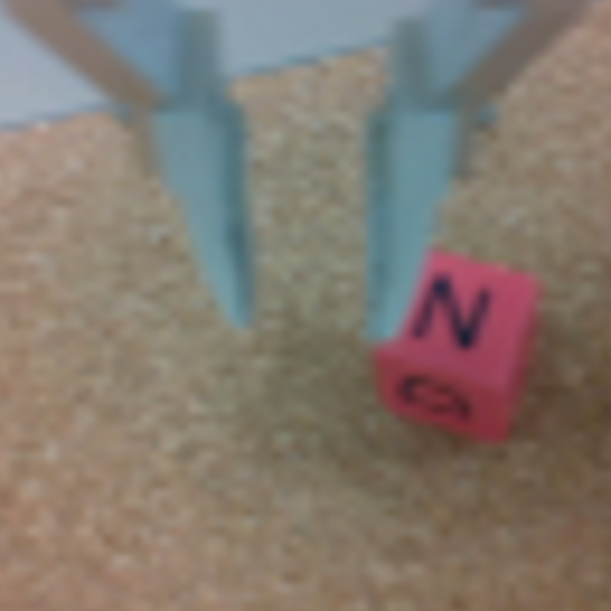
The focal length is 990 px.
> Estimate, in the real 3D scene, the distance from the red cube seen at column 455, row 343 to the spot at pixel column 136, row 296. [m] Leave out the unit. (Use "skip" if it's out of view.)
0.114
> Need depth of the spot at pixel column 61, row 352 from the camera. [m] Leave out the unit.
0.310
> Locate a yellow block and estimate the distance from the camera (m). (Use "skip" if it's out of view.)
skip
> Let me check the distance from the spot at pixel column 173, row 296 to the spot at pixel column 145, row 352. [m] Leave out the unit.
0.021
